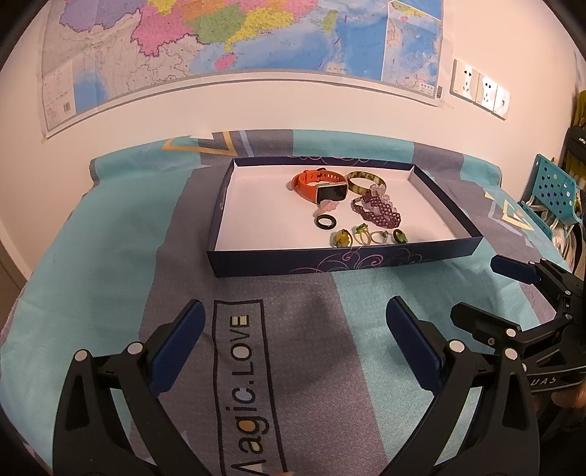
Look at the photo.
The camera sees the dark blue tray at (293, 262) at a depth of 7.2 in.
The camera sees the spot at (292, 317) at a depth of 6.5 in.
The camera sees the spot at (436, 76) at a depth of 12.1 in.
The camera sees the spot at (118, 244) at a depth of 8.0 in.
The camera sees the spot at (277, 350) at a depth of 5.6 in.
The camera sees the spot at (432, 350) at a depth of 2.5 in.
